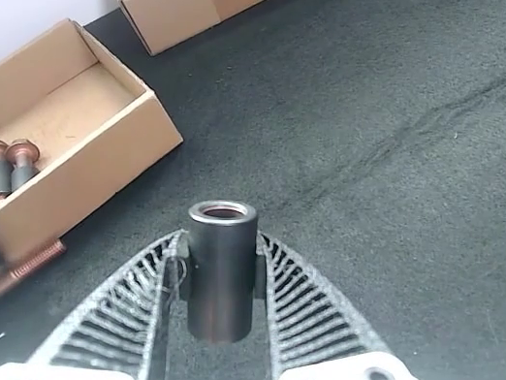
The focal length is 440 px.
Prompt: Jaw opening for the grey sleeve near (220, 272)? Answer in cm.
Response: 1.9 centimetres

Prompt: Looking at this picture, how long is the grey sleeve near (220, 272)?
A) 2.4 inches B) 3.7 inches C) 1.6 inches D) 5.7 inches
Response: C

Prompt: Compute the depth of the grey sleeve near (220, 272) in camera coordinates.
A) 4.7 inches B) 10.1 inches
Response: A

